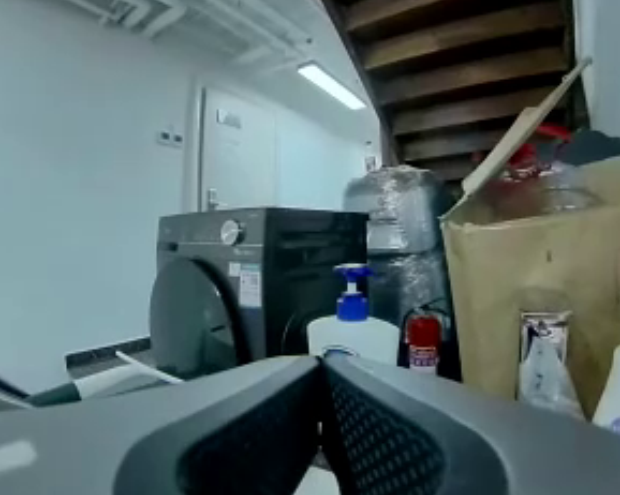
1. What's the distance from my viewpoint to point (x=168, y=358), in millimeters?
1004 mm
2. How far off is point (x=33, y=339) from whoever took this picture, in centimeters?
147.2 cm
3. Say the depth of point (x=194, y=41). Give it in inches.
88.4 in
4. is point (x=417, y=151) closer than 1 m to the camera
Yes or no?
no
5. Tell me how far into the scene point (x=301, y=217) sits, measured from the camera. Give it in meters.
0.875 m
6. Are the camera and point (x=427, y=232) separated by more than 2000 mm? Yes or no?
no
